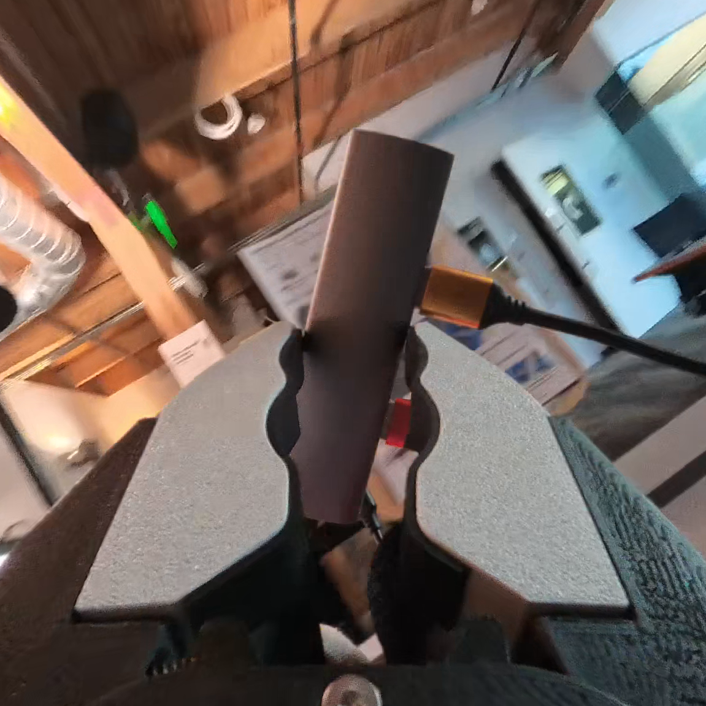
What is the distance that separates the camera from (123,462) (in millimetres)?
83

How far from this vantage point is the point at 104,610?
0.202 feet

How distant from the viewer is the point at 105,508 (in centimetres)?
7.5

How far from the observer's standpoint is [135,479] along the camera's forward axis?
8.0 cm

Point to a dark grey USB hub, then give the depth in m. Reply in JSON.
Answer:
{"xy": [367, 287], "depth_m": 0.131}

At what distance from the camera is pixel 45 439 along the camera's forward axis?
4752 mm

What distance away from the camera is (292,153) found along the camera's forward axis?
14.811 feet

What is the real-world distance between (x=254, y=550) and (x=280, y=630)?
0.05 meters

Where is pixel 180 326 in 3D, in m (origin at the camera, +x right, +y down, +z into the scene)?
(-1.012, -0.147, 2.908)

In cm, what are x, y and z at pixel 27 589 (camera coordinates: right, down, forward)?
(-4.2, 3.1, 6.4)

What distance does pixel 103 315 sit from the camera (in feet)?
16.02

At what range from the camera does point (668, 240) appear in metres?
2.95

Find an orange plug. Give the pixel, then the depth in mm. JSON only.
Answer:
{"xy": [456, 297], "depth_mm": 139}

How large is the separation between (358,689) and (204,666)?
1.8 cm
